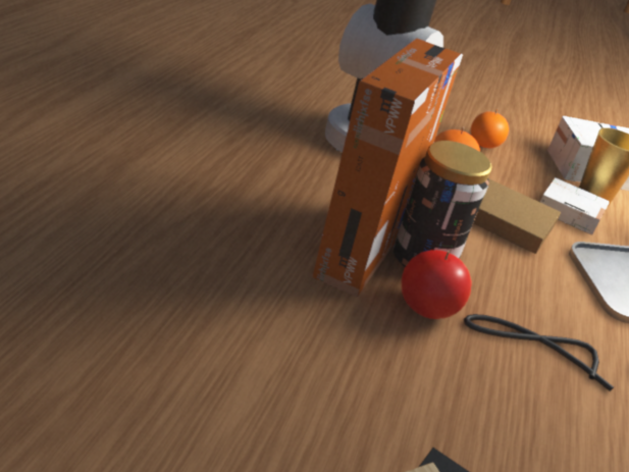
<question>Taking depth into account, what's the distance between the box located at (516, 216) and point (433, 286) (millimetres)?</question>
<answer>262 mm.</answer>
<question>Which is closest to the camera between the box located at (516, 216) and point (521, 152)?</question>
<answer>The box located at (516, 216).</answer>
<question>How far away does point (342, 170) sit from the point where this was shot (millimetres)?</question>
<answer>650 mm.</answer>
